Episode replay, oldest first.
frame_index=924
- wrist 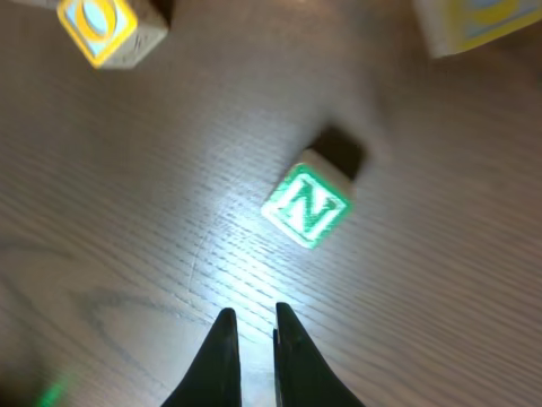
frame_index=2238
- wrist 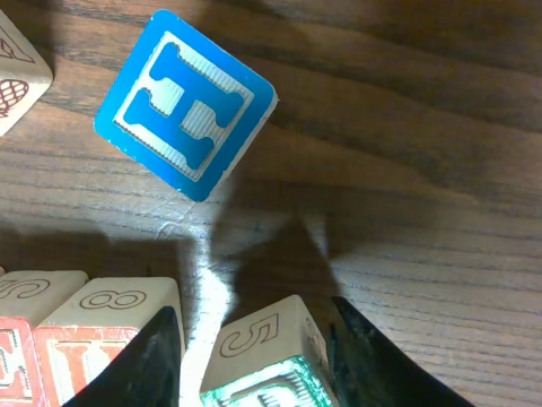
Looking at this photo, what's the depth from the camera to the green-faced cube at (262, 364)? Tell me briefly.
Around 85 mm.

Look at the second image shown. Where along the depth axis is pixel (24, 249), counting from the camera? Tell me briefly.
Maybe 118 mm.

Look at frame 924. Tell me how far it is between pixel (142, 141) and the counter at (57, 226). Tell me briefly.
Roughly 89 mm.

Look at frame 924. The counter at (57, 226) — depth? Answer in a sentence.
It's 226 mm away.

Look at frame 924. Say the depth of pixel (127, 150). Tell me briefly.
About 199 mm from the camera.

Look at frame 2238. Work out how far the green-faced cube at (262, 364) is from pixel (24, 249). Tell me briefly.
Roughly 91 mm.

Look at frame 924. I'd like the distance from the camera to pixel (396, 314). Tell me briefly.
201 mm.

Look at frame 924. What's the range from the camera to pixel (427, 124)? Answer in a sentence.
The camera is 168 mm from pixel (427, 124).

